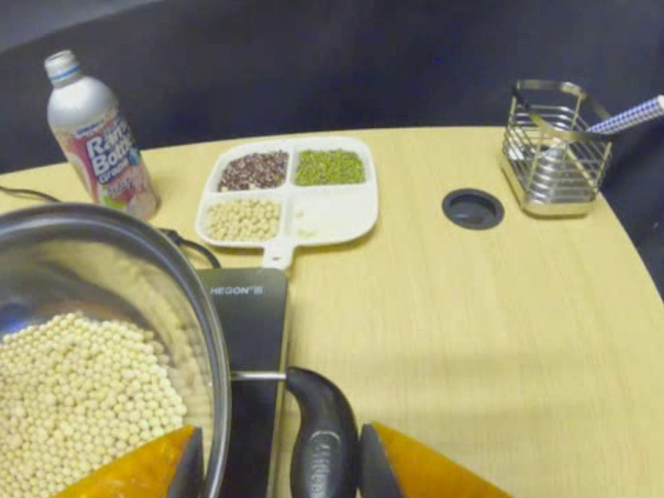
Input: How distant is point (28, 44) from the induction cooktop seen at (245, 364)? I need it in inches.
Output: It comes to 23.4 in.
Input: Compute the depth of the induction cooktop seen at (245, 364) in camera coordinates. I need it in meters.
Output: It's roughly 0.232 m from the lens.
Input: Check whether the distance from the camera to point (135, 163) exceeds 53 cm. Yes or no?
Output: No
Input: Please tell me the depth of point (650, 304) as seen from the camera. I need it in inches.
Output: I'd estimate 10.8 in.
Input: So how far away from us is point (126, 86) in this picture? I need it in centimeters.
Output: About 53.5 cm.
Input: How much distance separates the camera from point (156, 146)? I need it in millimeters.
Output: Its depth is about 619 mm.
